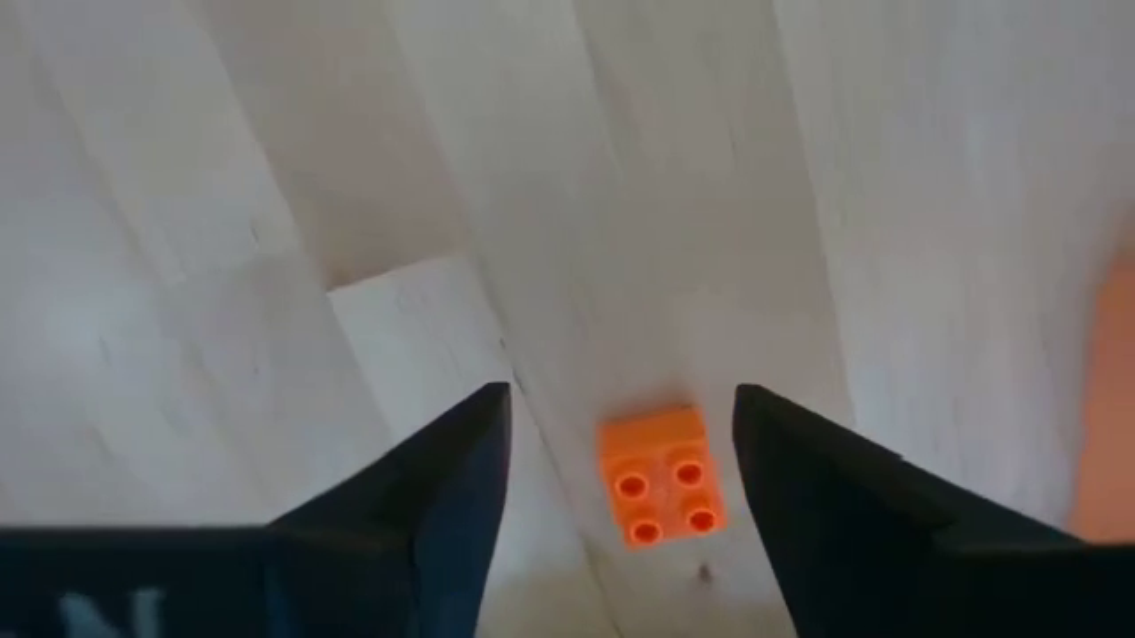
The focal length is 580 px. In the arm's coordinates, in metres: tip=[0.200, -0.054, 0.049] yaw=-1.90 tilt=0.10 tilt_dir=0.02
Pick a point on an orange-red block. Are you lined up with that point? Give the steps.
Orange-red block: at (657, 461)
Going straight down, the gripper lands at: (609, 317)
Offset right in the image: about 0.015 m
Offset up in the image: about -0.041 m
Image right, in the arm's axes = (cos(yaw), sin(yaw)) = (cos(-1.90), sin(-1.90)) = (-0.323, -0.946)
Image up, in the arm's axes = (-sin(yaw), cos(yaw)) = (0.946, -0.323)
Move = offset right * image right + offset up * image up = 0.015 * (-0.323, -0.946) + (-0.041) * (0.946, -0.323) = (-0.044, -0.001) m
New position = tip + move = (0.200, -0.054) + (-0.044, -0.001) = (0.156, -0.055) m
Length of the move = sqrt((-0.044)^2 + (-0.001)^2) = 0.044 m
Lined up (within 0.02 m)? 0.044 >= 0.02, so no
